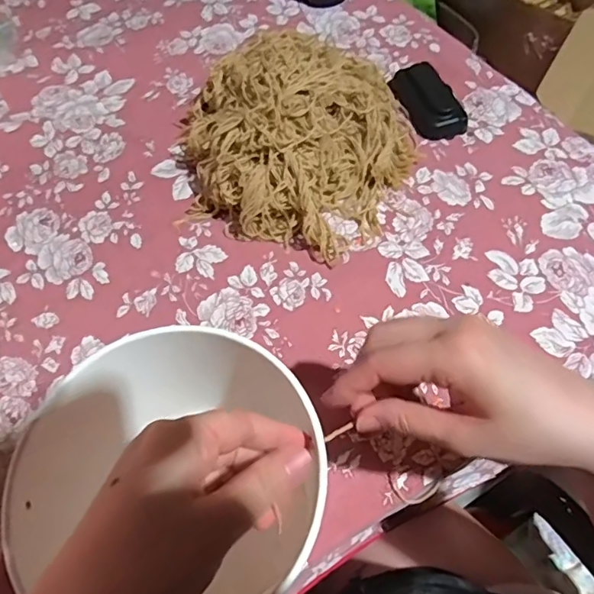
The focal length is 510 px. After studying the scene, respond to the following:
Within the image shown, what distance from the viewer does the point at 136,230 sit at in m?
0.51

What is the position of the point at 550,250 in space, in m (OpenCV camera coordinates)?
(0.233, -0.043, 0.465)

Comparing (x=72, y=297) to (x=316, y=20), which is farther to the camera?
(x=316, y=20)

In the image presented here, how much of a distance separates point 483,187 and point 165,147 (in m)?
0.35

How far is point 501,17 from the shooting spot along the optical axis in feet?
3.58

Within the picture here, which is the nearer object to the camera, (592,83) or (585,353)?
(585,353)

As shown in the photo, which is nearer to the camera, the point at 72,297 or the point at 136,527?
the point at 136,527

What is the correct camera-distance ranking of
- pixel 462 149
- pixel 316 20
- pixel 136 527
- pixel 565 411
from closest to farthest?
pixel 136 527
pixel 565 411
pixel 462 149
pixel 316 20

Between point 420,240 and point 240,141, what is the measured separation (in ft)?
0.63

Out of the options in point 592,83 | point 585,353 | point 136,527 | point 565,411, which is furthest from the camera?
point 592,83

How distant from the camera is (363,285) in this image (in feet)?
1.51

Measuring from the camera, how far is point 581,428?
0.807 feet

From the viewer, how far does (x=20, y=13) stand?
72.4cm

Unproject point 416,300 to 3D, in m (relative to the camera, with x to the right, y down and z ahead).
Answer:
(0.107, 0.003, 0.453)

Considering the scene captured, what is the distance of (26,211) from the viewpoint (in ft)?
1.76

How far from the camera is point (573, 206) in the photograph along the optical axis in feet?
1.60

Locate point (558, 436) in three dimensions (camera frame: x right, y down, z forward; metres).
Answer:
(0.128, 0.068, 0.249)

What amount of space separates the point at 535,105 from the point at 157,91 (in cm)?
44.0

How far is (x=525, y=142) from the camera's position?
1.756ft

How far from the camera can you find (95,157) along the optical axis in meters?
0.57

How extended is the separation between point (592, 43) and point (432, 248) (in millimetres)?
821

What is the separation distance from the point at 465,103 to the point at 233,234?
31.1 cm

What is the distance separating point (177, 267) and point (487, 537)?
44.3 centimetres
